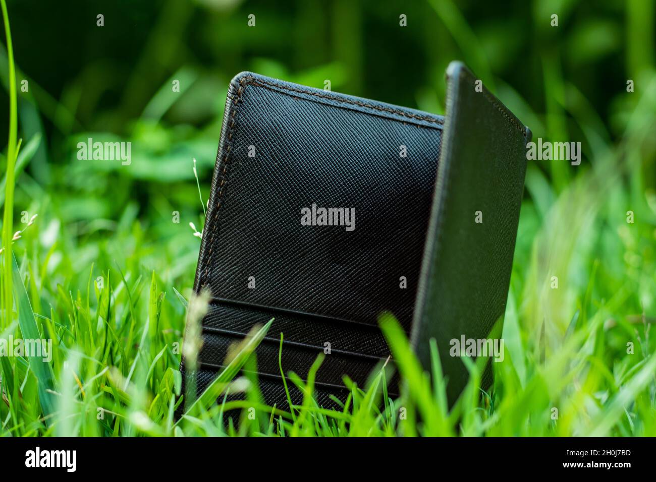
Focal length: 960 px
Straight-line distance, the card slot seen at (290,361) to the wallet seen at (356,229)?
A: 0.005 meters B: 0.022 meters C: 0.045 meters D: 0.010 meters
C
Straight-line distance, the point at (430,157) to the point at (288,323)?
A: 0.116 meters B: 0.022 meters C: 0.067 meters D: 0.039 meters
C
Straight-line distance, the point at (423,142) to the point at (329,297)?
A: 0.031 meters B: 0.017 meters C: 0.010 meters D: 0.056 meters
D
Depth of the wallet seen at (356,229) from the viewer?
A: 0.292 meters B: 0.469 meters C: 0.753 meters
A
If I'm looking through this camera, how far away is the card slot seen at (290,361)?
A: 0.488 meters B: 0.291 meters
B
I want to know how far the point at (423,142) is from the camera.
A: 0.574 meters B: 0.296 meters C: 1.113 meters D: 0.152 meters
B
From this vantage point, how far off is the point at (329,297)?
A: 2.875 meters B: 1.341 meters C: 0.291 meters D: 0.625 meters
C
